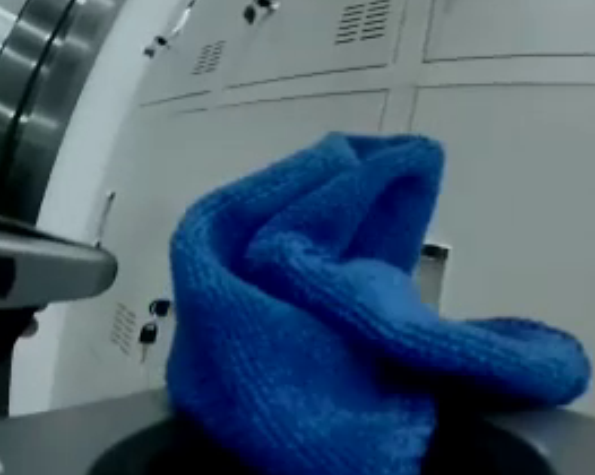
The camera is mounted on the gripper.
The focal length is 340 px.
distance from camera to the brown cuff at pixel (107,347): no brown cuff in this image
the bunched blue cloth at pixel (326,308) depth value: 0.069 m
